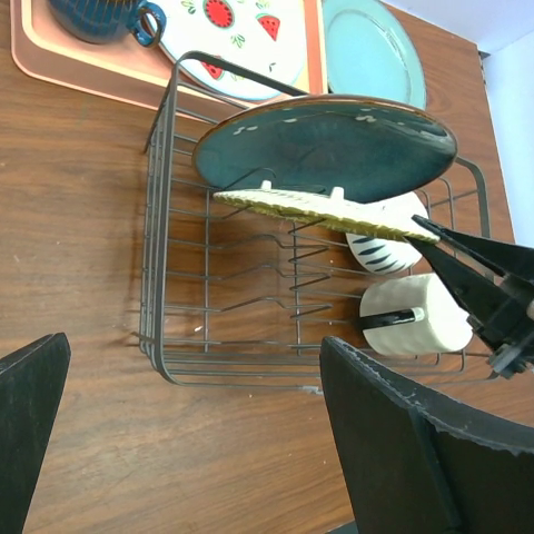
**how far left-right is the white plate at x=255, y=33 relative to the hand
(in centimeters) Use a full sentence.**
With respect to the gripper tips, the lateral displacement of the white plate at x=255, y=33 is 5.4 centimeters to the right.

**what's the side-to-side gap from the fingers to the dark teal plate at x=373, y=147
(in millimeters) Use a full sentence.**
The left/right displacement of the dark teal plate at x=373, y=147 relative to the tool tip is 128 millimeters to the right.

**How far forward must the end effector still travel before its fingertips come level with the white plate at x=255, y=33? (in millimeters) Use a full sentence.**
The approach-axis offset between the TCP and the white plate at x=255, y=33 is 432 millimeters.

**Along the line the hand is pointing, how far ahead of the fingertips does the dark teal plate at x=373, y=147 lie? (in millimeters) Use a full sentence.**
Depth-wise, along the approach, the dark teal plate at x=373, y=147 lies in front of the fingers by 205 millimeters.

